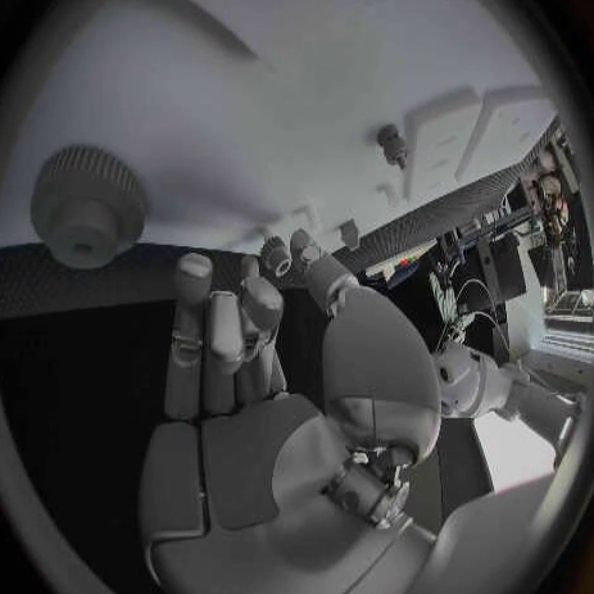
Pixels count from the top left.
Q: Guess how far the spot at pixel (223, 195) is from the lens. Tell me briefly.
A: About 3.5 in from the camera.
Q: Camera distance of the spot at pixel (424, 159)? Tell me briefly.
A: 3.6 in, roughly.
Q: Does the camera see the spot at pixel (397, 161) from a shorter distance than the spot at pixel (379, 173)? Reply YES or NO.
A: YES
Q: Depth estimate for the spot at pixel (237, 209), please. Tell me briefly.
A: Depth: 4.2 in.
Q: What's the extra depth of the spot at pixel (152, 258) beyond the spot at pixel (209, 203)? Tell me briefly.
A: Close to 0.9 in.
